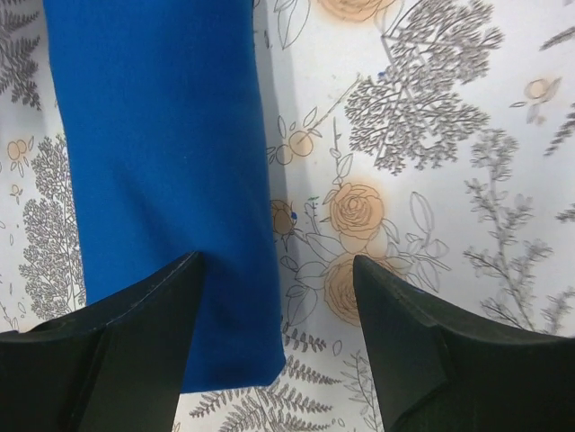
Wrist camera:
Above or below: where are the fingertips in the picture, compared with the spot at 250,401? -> The fingertips appear above the spot at 250,401 in the picture.
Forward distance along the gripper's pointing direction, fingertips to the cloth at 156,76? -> Still 4.9 cm.
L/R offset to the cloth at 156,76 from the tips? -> Estimate: 4.8 cm to the left.
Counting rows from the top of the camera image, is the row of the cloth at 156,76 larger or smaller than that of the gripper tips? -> The row number is smaller for the cloth at 156,76.
